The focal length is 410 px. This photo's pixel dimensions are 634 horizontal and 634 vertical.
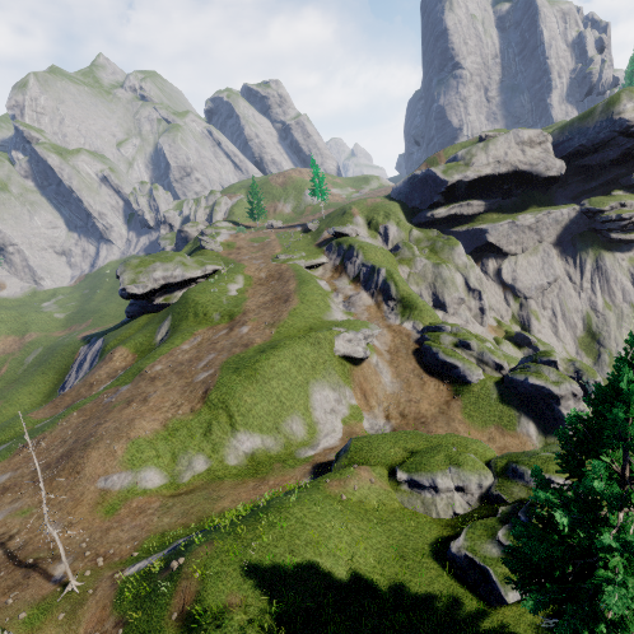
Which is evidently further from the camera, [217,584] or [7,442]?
[7,442]

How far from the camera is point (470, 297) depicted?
55.9 m

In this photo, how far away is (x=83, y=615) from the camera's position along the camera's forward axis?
1829cm

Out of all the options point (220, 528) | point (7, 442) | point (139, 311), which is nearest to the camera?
point (220, 528)

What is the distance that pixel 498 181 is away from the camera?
211ft

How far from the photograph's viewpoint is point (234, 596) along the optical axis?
15649 mm

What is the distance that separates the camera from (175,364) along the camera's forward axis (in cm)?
3798

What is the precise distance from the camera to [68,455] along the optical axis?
96.6 feet

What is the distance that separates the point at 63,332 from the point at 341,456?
72175 mm

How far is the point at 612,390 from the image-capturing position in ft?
27.8

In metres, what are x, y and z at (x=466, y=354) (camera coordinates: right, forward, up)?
(14.17, 37.32, -3.58)

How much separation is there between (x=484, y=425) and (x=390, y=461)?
1328 cm

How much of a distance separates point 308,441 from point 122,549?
44.7 ft

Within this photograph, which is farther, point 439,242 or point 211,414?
point 439,242

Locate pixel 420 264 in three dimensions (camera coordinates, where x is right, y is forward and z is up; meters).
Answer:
(15.18, 58.34, 7.59)

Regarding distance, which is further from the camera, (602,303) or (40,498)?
(602,303)

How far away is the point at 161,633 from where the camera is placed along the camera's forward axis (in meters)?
15.7

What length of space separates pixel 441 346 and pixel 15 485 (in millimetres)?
34329

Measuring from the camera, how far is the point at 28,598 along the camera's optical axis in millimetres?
19515

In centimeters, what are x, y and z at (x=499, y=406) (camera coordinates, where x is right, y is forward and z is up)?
(1560, 3335, -767)

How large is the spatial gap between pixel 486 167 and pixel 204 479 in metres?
59.9

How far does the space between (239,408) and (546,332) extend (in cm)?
5041

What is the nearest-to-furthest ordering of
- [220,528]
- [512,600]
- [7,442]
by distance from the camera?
1. [512,600]
2. [220,528]
3. [7,442]
